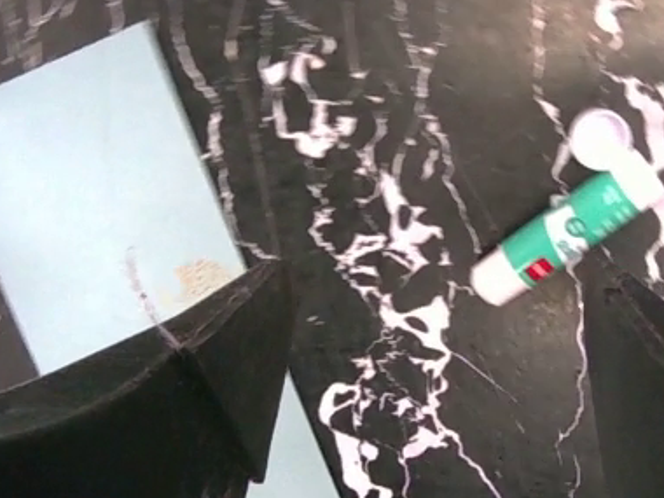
camera range to the spot at (278, 51): 29 cm.
depth of the spot at (579, 161): 27 cm.
the spot at (306, 481) or the spot at (624, 62) in front: The spot at (624, 62).
